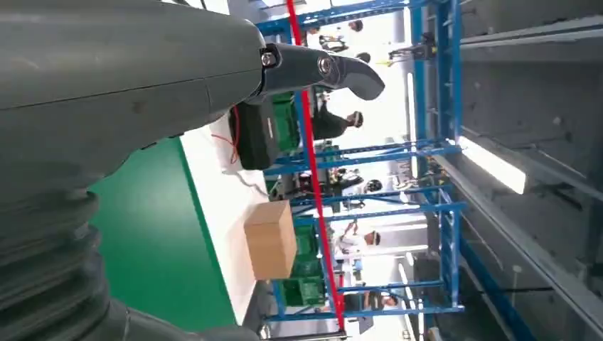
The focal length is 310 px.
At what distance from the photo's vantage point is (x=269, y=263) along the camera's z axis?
1.033 meters

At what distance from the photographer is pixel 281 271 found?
3.411ft
